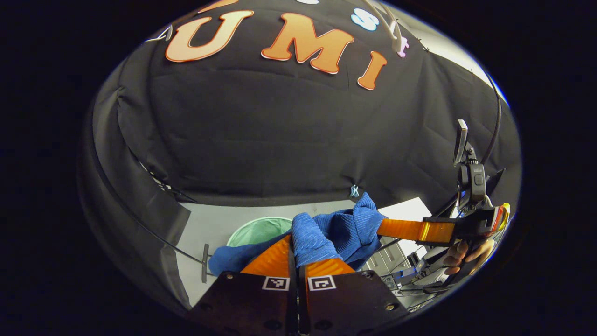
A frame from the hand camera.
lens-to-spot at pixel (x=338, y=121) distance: 30.0 inches
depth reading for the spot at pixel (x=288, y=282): 2.6 inches
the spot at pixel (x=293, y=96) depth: 23.5 inches
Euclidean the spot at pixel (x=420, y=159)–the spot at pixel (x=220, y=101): 59.9 inches
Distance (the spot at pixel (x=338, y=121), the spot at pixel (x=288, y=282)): 32.6 inches
